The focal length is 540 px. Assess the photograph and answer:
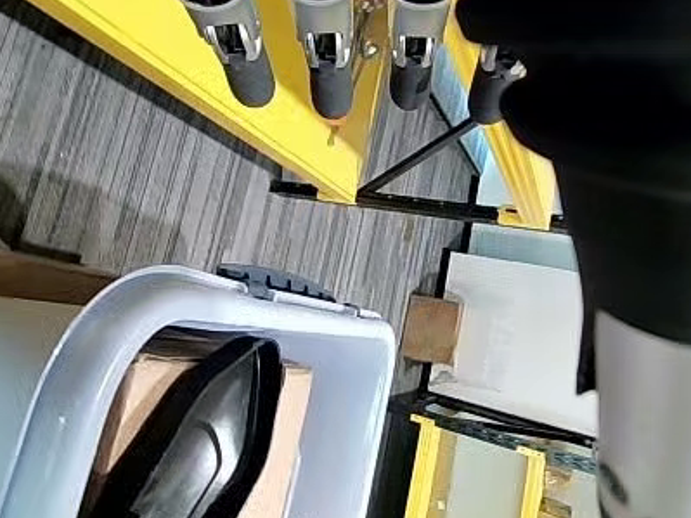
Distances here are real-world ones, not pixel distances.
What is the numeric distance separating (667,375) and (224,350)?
0.350 m

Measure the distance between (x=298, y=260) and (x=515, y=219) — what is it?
478 millimetres

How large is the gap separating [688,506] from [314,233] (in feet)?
3.708

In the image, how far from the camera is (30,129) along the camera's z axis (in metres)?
0.618

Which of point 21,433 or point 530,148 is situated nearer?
point 530,148

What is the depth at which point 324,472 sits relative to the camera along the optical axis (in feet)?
1.812

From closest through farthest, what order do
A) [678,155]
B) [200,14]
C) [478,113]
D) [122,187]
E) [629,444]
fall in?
[678,155]
[629,444]
[200,14]
[478,113]
[122,187]

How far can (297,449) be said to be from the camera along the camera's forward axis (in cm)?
54.2

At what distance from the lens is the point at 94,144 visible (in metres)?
0.690

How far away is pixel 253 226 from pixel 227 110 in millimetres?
371

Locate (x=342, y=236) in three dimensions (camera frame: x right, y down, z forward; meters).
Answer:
(-0.009, -0.053, 1.304)

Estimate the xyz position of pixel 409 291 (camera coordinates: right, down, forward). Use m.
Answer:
(0.209, 0.109, 1.766)

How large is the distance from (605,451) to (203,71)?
1.990ft

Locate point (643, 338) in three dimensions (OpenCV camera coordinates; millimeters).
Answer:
(35, 9, 63)

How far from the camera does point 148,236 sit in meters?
0.796

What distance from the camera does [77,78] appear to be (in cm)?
65.4

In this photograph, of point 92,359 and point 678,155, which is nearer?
point 678,155

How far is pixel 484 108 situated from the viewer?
16.8cm

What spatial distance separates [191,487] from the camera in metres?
0.372

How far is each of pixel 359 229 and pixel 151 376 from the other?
1.054m

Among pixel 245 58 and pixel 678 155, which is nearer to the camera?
pixel 678 155

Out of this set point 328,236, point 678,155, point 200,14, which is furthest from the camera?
point 328,236

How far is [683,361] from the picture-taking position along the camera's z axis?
2.39 inches
